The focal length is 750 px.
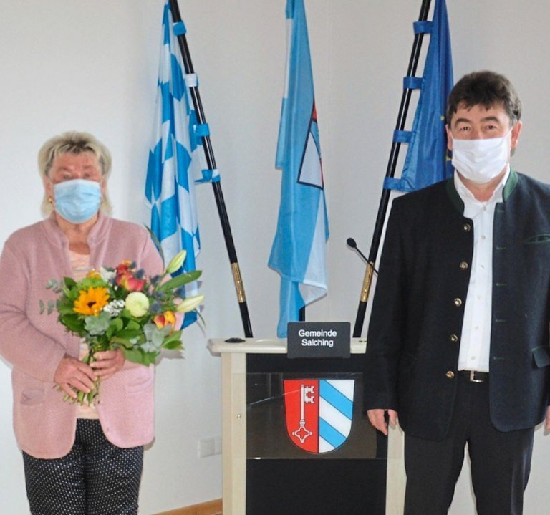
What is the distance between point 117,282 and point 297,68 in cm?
168

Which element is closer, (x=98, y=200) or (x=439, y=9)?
(x=98, y=200)

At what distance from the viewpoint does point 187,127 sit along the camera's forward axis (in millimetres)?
3229

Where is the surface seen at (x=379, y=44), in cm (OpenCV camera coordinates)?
(50, -102, 362)

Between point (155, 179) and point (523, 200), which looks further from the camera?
point (155, 179)

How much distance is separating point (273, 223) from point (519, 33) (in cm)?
143

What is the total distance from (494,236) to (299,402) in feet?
3.97

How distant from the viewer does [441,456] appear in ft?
6.04

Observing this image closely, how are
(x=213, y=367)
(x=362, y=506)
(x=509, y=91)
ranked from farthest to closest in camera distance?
(x=213, y=367)
(x=362, y=506)
(x=509, y=91)

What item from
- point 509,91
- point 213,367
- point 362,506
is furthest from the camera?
point 213,367

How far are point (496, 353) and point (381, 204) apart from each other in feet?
4.93

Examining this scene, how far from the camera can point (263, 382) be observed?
281 cm

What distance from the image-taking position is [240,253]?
362 centimetres

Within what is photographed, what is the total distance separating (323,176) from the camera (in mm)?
3828

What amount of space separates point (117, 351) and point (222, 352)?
0.81 metres

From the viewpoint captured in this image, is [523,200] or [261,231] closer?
[523,200]

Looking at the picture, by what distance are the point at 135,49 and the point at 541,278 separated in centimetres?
208

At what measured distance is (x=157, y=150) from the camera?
3.14m

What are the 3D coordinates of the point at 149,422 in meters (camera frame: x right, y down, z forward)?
(-0.36, 0.48, 2.19)

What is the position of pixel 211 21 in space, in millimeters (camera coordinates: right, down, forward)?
(-289, -1076, 3436)

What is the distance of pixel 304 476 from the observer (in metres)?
2.82

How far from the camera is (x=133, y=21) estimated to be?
126 inches

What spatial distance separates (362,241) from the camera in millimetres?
3707
